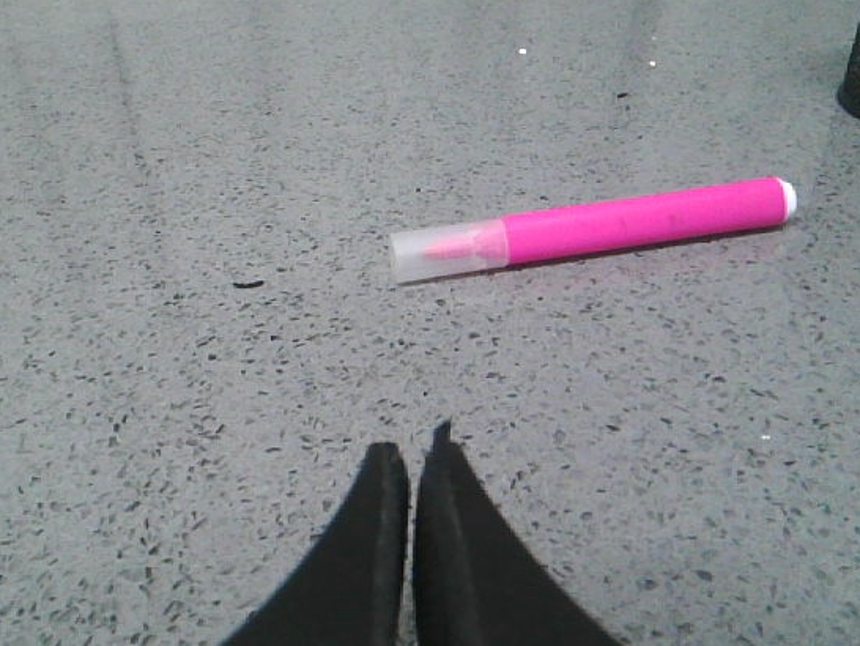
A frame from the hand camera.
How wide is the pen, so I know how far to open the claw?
1.6 cm
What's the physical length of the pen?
12.9 cm
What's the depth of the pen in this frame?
23.6 cm
